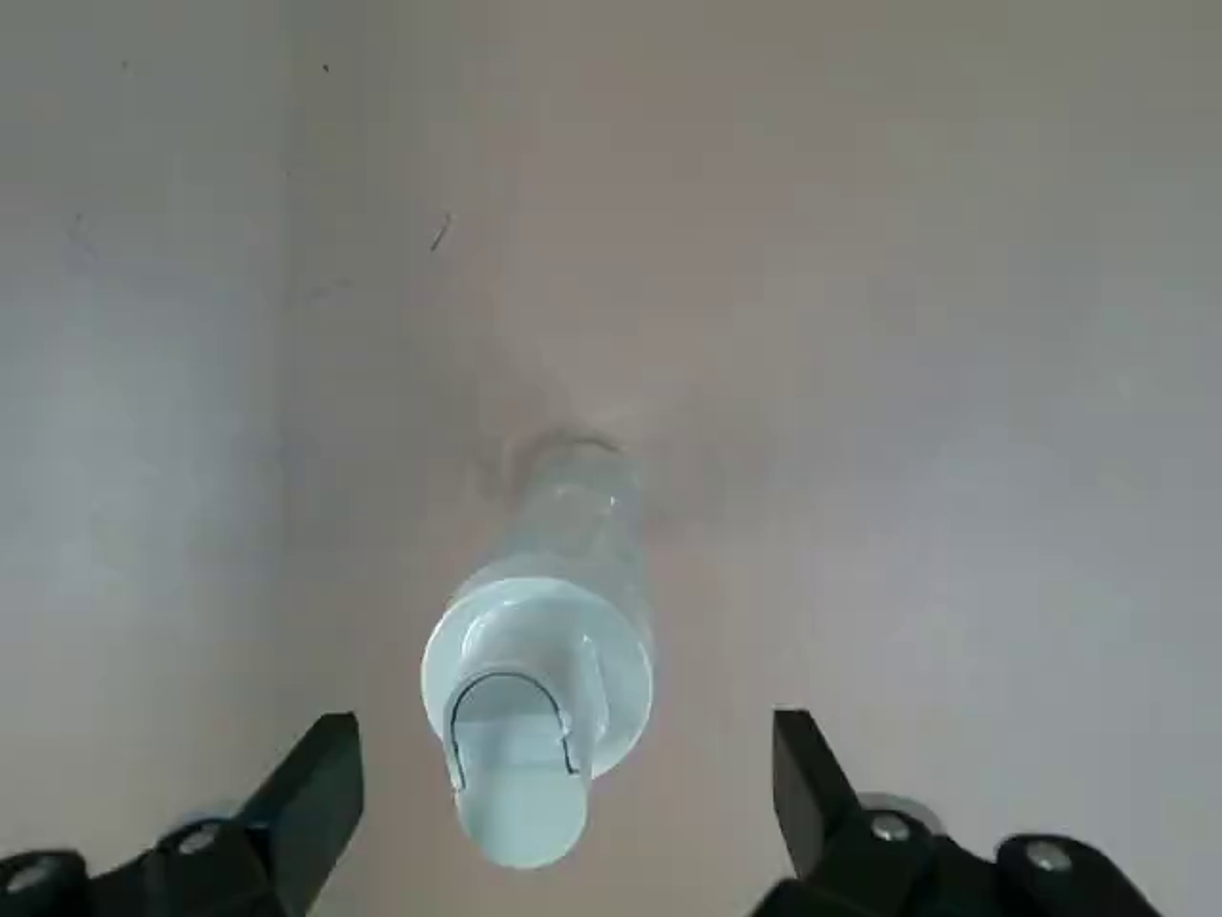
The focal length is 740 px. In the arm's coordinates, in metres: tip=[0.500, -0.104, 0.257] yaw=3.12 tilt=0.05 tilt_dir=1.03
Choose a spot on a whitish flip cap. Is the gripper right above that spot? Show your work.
Whitish flip cap: pixel (522, 719)
Spot straight below the gripper: (575, 706)
Error right in the image: about -0.011 m
Error up in the image: about 0.000 m
Image right, in the arm's axes = (cos(yaw), sin(yaw)) = (cos(3.12), sin(3.12)) = (-1.000, 0.022)
Image up, in the arm's axes = (-sin(yaw), cos(yaw)) = (-0.022, -1.000)
Move = error right * image right + error up * image up = -0.011 * (-1.000, 0.022) + 0.000 * (-0.022, -1.000) = (0.011, 0.000) m
Target = tip + move = (0.500, -0.104) + (0.011, 0.000) = (0.511, -0.104) m
Length of the move = sqrt(0.011^2 + 0.000^2) = 0.011 m
Lined up (within 0.02 m)? 0.011 < 0.02, so yes
